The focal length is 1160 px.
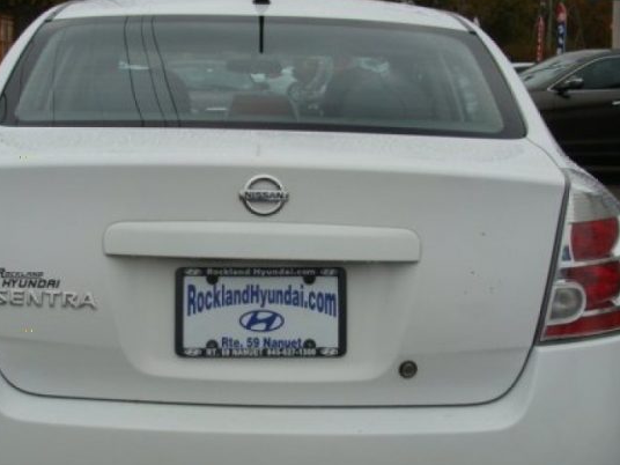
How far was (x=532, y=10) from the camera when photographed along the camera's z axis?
65.6 metres

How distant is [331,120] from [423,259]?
0.68 meters

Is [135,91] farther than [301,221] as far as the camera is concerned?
Yes

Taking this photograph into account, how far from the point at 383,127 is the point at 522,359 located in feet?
2.53

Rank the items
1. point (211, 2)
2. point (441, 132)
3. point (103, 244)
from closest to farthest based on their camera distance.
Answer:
point (103, 244) < point (441, 132) < point (211, 2)

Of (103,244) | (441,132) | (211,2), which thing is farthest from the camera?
(211,2)

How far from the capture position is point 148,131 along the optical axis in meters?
2.95

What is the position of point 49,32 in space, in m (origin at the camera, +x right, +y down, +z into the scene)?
(-0.82, -0.63, 3.65)

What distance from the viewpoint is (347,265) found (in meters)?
2.64

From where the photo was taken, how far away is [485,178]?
8.88 feet

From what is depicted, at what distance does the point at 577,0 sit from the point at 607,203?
234ft

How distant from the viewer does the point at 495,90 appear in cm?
348

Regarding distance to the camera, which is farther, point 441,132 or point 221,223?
point 441,132

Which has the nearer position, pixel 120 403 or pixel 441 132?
pixel 120 403

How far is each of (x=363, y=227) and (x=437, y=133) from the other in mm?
592

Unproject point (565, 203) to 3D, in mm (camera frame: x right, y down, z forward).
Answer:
(597, -68, 2768)

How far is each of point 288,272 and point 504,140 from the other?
32.4 inches

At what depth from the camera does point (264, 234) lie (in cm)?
258

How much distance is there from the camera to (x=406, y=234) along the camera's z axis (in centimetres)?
263

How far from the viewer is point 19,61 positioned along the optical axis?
348 centimetres

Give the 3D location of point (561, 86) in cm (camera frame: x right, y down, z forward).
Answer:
(284, -165, 1339)

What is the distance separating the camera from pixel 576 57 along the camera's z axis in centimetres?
1422

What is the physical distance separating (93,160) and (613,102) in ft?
38.2
